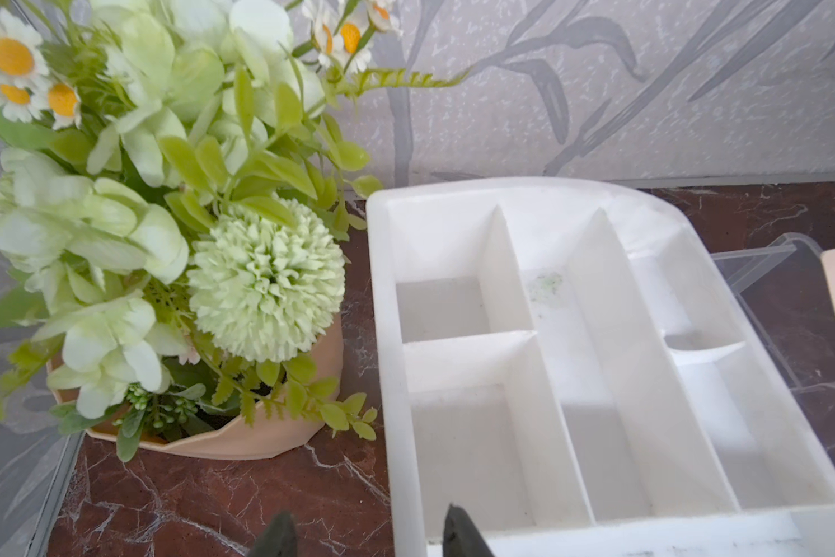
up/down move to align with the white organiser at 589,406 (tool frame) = 3.0 cm down.
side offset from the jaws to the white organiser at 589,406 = 10.5 cm to the right.
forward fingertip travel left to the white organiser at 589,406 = 7.9 cm.
